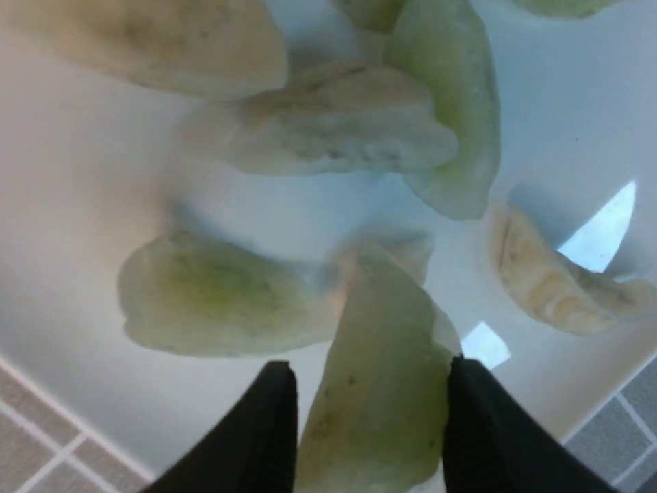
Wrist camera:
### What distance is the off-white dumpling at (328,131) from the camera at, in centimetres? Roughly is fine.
Approximately 15cm

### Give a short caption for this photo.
Gripper picking up a pale green dumpling

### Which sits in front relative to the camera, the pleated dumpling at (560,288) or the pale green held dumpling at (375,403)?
The pale green held dumpling

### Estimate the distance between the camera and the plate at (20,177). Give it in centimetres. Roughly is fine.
Approximately 16cm

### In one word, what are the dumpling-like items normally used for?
Eating

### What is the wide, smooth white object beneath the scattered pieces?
It looks like a white plate or tray.

